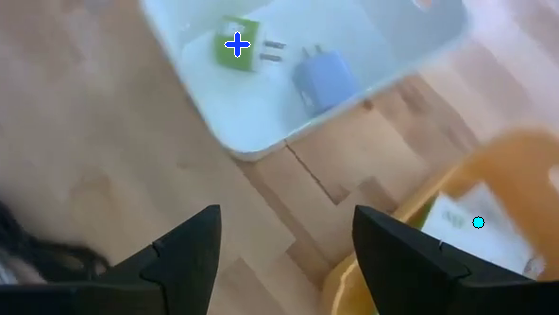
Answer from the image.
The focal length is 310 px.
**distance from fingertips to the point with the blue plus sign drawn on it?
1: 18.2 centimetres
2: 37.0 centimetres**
1

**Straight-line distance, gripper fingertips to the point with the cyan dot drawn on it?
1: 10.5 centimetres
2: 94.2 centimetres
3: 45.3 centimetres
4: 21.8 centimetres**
4

